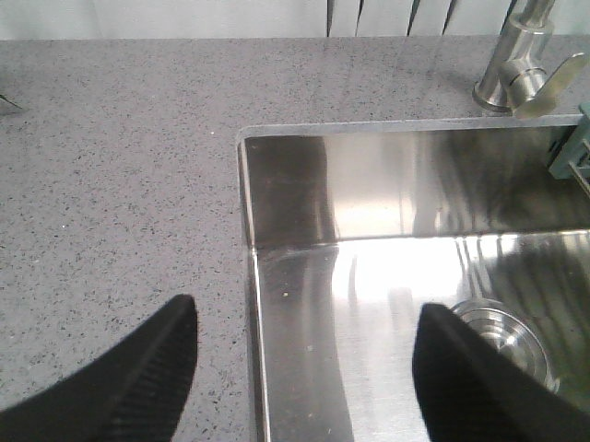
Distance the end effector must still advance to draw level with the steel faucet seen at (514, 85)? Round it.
35 cm
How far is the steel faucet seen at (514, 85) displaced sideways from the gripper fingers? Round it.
23 cm to the right
